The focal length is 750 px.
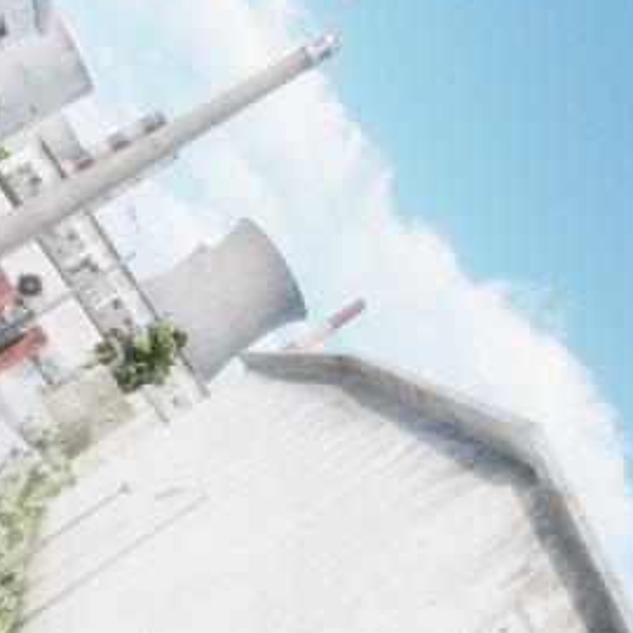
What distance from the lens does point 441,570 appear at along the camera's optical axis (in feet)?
28.2

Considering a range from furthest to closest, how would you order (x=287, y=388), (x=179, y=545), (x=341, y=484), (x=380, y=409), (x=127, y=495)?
(x=287, y=388), (x=127, y=495), (x=380, y=409), (x=179, y=545), (x=341, y=484)

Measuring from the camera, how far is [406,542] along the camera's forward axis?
8.82 meters

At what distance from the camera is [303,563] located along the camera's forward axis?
32.0 ft

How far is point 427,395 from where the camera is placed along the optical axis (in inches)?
470

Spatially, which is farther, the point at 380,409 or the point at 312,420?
the point at 312,420

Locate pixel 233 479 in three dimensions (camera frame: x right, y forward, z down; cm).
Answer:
(-168, 1487, 339)

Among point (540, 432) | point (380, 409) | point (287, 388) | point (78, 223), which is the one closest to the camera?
point (540, 432)

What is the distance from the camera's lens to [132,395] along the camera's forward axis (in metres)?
44.6

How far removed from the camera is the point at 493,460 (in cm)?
965

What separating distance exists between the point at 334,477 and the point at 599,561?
4605 mm

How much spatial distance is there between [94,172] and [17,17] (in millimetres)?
35219

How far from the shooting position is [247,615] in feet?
30.2

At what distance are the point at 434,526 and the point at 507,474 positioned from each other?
1.13 m

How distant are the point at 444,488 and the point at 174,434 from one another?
44.5 feet

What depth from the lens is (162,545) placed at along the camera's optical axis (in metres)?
13.5

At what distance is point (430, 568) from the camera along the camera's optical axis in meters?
8.55

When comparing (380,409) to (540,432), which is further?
(380,409)

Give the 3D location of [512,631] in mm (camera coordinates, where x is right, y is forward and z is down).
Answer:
(4784, 17084, 7715)

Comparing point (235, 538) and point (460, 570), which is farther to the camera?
point (235, 538)

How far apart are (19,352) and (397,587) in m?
21.4

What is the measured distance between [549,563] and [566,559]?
0.80 ft

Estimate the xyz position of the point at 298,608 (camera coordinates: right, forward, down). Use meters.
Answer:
(-0.21, 8.69, 3.61)
